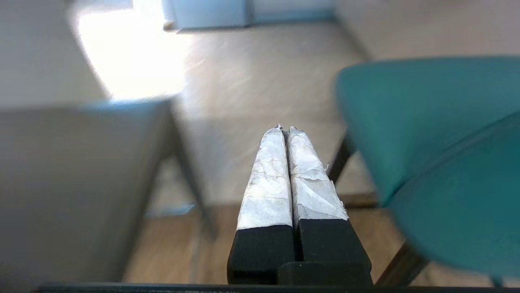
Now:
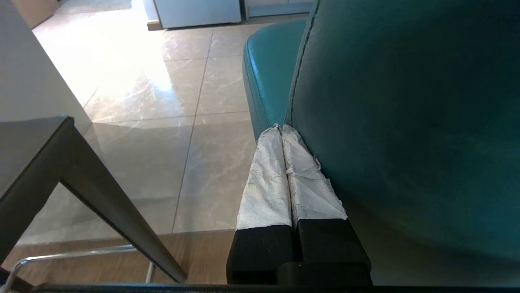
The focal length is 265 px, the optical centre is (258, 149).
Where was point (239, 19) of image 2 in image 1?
[245, 22]
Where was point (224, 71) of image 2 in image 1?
[236, 71]
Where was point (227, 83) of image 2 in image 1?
[239, 82]
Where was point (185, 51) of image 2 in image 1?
[199, 50]
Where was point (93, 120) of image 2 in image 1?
hidden
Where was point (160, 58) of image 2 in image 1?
[178, 57]
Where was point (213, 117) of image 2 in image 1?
[229, 111]
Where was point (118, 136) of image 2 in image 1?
hidden
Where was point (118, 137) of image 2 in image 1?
hidden
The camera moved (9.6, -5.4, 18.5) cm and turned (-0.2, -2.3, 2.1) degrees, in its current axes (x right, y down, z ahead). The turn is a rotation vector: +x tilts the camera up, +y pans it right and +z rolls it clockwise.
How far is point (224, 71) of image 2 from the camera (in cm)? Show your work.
Same point in image 1: (236, 71)
Lens distortion: small
Corrected for the turn = (236, 71) rotated by (0.2, 2.3, -2.1) degrees = (244, 71)
Disparity in x = 244 - 224 = 20 px
Pixels from centre = 244 - 258 = -14 px
Depth = (focal length * move right - pixels from centre * move ahead) / disparity = (265 * 9.6 - (-14) * 18.5) / 20 = (2544 - (-259)) / 20 = 2803 / 20 = 140.2 cm
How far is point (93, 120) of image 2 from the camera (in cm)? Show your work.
Same point in image 1: hidden, so can't triangulate
Depth by eye ~ 117.2 cm
